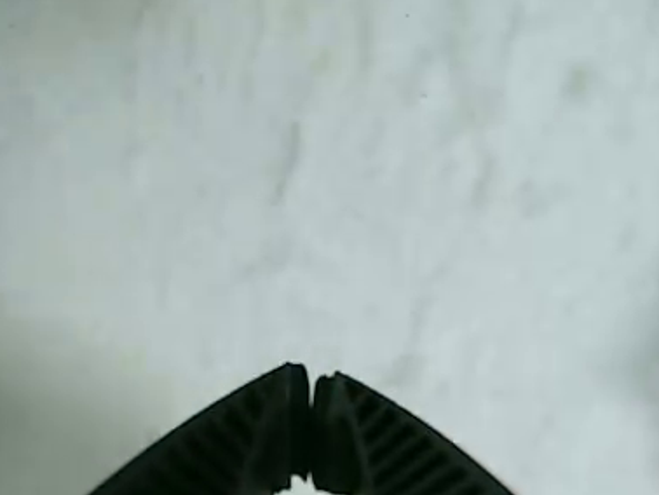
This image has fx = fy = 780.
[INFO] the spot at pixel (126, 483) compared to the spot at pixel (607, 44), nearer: the spot at pixel (126, 483)
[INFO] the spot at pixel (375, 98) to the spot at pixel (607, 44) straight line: 0.075 m
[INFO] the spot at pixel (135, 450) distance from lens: 0.243 m
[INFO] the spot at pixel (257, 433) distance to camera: 0.117 m
